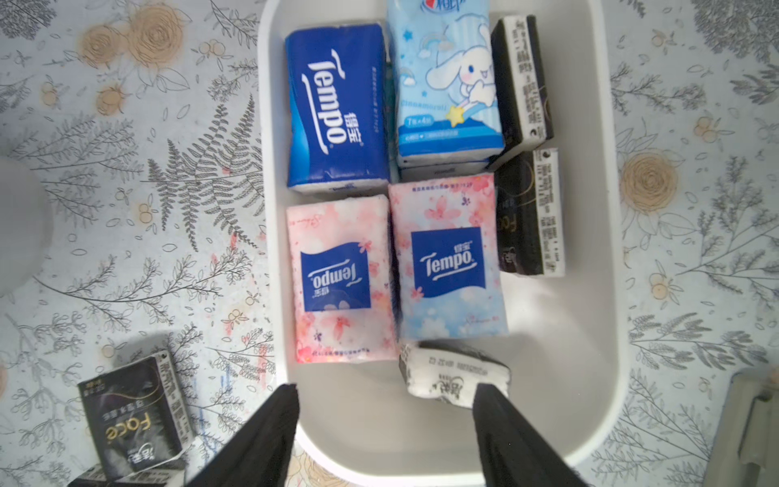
[INFO] the light blue packet near (446,84) left/right from fingers: Right 2.7 cm.
[INFO] sideways and up-down gripper shift to the dark blue packet near (337,110): Left 2.4 cm and up 8.3 cm.
[INFO] in-hand camera vertical offset from the gripper's centerline to the light blue packet near (446,84): Up 9.3 cm.
[INFO] the black-and-white packet near (455,373) side relative to gripper (left/right): Right.
[INFO] the light blue packet near (446,84) approach depth from the fingertips: 8.3 cm.
[INFO] the dark blue packet near (337,110) approach depth from the fingertips: 8.0 cm.
